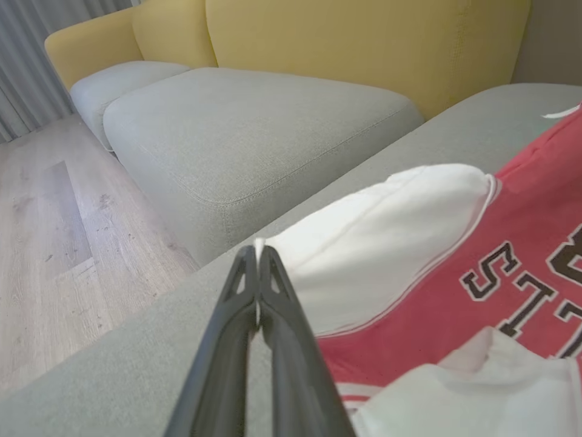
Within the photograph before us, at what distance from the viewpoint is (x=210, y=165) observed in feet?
1.79

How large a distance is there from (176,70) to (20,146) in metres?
1.86

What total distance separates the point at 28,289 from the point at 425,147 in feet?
3.84

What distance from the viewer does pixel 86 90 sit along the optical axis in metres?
1.56

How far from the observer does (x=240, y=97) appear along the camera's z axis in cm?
80.5

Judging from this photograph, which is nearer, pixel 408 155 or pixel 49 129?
pixel 408 155

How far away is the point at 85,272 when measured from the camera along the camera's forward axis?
88.8 cm

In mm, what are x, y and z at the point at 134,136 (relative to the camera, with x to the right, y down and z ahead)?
(-438, -233, 795)

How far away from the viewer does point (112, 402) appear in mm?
209

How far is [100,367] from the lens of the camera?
23.8cm

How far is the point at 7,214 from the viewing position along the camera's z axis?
1277 mm

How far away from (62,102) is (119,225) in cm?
240.0

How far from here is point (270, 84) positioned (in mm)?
875

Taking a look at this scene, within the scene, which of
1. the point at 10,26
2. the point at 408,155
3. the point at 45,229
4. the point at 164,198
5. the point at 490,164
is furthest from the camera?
the point at 10,26

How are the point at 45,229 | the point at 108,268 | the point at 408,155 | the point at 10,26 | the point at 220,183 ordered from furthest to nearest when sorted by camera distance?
the point at 10,26 → the point at 45,229 → the point at 108,268 → the point at 220,183 → the point at 408,155

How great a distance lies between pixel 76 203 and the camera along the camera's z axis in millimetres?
1255

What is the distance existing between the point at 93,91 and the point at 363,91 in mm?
1453

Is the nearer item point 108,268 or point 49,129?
point 108,268

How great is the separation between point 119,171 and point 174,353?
58.49 inches

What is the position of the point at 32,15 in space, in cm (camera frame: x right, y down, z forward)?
(-215.4, -171.8, 221.0)

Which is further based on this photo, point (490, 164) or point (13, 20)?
point (13, 20)

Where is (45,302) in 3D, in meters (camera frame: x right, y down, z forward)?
(-0.750, 0.256, 0.801)

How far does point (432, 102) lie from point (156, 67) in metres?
1.44
